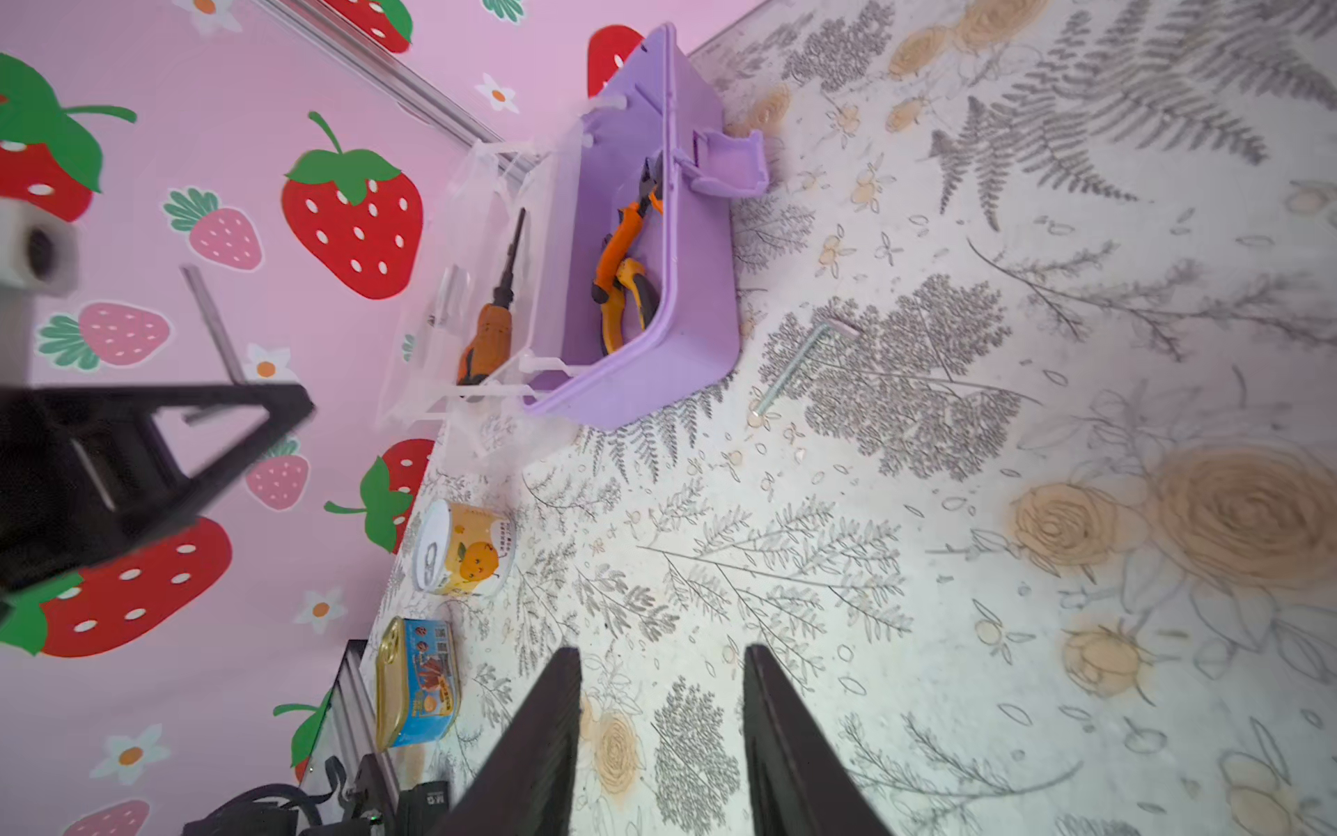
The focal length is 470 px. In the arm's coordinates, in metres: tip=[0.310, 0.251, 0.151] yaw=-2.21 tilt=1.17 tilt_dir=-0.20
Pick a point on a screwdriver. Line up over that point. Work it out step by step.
Screwdriver: at (485, 355)
Spot straight below the gripper: (909, 680)
Error right in the picture ~ -0.214 m
Error up in the picture ~ 0.201 m
Picture right, in the arm's axes = (cos(yaw), sin(yaw)) = (cos(-2.21), sin(-2.21)) = (-0.597, -0.803)
Picture up, in the arm's axes = (-sin(yaw), cos(yaw)) = (0.803, -0.597)
Move = error right * picture right + error up * picture up = -0.214 * (-0.597, -0.803) + 0.201 * (0.803, -0.597) = (0.289, 0.052) m
Goal = tip + move = (0.310, 0.251) + (0.289, 0.052) = (0.599, 0.303) m
Distance to move = sqrt(0.289**2 + 0.052**2) = 0.294 m
Lined up before the move (within 0.02 m)? 0.294 >= 0.02, so no
